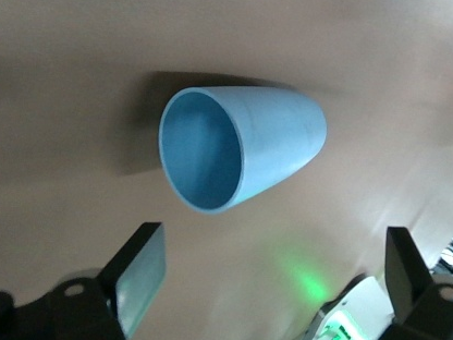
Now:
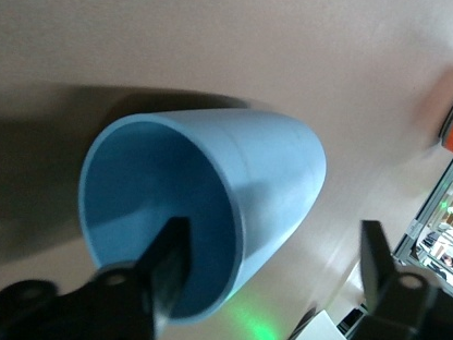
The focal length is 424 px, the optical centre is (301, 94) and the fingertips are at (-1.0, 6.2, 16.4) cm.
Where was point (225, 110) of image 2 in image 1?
[248, 87]
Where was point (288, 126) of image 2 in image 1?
[293, 99]
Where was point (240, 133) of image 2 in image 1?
[253, 103]
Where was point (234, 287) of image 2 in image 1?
[237, 197]
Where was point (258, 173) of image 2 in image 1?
[260, 132]
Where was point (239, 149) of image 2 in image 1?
[249, 113]
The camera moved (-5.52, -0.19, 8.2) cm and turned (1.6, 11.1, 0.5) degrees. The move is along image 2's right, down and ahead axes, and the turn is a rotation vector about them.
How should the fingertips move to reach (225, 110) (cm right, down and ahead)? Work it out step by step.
In image 1: (248, 87)
Lens distortion: small
With the camera's turn undone = (248, 87) rotated by (-1.6, -11.1, -0.5) degrees = (161, 100)
Disparity in x = 161 − 225 = -64 px
Pixels from centre = 161 − 301 = -140 px
Depth = (focal length × move right − pixels from centre × move ahead) / disparity = (424 × (-5.52) − (-140) × 8.2) / (-64) = (-2340.48 − (-1148)) / (-64) = -1192.48 / (-64) = 18.6 cm
Right of the camera = (x − centre x) × depth / focal length = (225 − 301) × 18.6 / 424 = -3.3 cm
Down from the camera = (y − centre y) × depth / focal length = (110 − 94) × 18.6 / 424 = 0.7 cm
Offset = (right, down, depth) − fingertips = (-3.3, 0.7, 18.6) − (-1.0, 6.2, 16.4) = (-2.3, -5.5, 2.2) cm
Between the fingers? no
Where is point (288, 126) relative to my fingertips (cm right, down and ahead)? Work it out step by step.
In image 1: (293, 99)
Lens distortion: small
With the camera's turn undone = (293, 99) rotated by (-1.6, -11.1, -0.5) degrees = (210, 112)
Disparity in x = 210 − 288 = -78 px
Pixels from centre = 210 − 301 = -91 px
Depth = (focal length × move right − pixels from centre × move ahead) / disparity = (424 × (-5.52) − (-91) × 8.2) / (-78) = (-2340.48 − (-746.2)) / (-78) = -1594.28 / (-78) = 20.4 cm
Right of the camera = (x − centre x) × depth / focal length = (288 − 301) × 20.4 / 424 = -0.6 cm
Down from the camera = (y − centre y) × depth / focal length = (126 − 94) × 20.4 / 424 = 1.5 cm
Offset = (right, down, depth) − fingertips = (-0.6, 1.5, 20.4) − (-1.0, 6.2, 16.4) = (0.4, -4.7, 4.0) cm
Between the fingers? no
